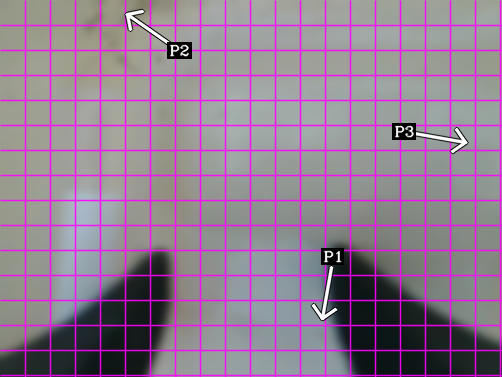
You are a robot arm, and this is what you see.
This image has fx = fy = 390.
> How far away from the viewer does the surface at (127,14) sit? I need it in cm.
11.0 centimeters
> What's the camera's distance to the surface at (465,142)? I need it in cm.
10.5 centimeters
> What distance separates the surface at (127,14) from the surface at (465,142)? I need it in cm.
10.0 centimeters
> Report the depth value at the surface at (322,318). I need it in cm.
10.6 centimeters
